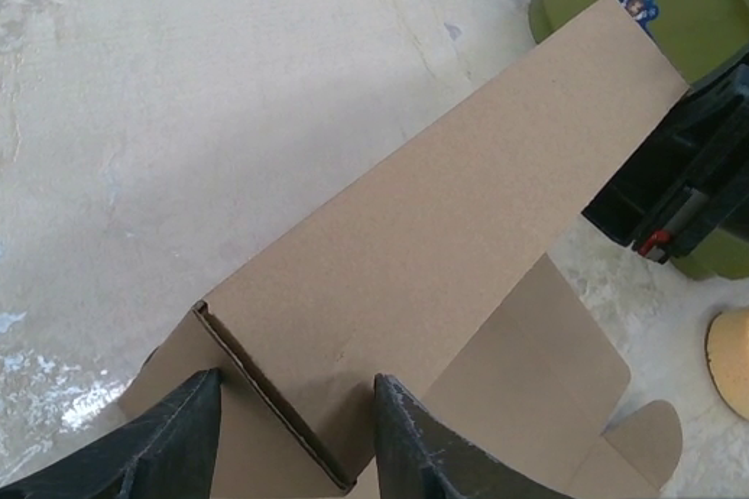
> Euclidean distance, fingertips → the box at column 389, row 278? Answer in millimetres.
42 mm
